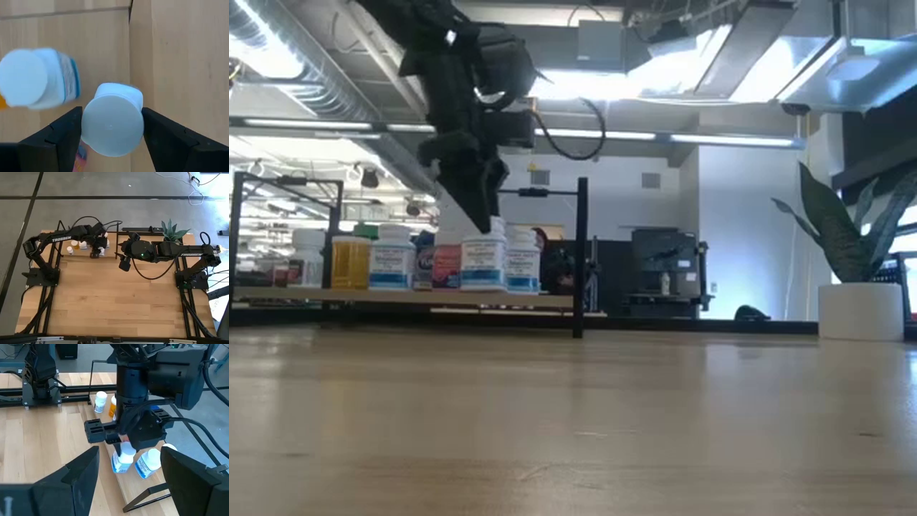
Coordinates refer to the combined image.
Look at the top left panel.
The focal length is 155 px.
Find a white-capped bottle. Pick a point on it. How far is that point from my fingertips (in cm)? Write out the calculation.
Where the fingertips would meet: at (112, 114), depth ≈ 11.0 cm
White-capped bottle: at (112, 123), depth ≈ 9.6 cm
Ahead = object depth - fingertip depth = 9.6 - 11.0 = -1.4 cm
Right of the fingertips ≈ -0.1 cm
Down from the fingertips ≈ 0.3 cm
Straight-line distance = √(ahead² + right² + down²) = √((-1.4)² + (-0.1)² + 0.3²) = 1.4 cm
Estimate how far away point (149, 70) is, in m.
0.218
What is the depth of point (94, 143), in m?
0.098
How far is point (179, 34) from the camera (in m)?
0.212
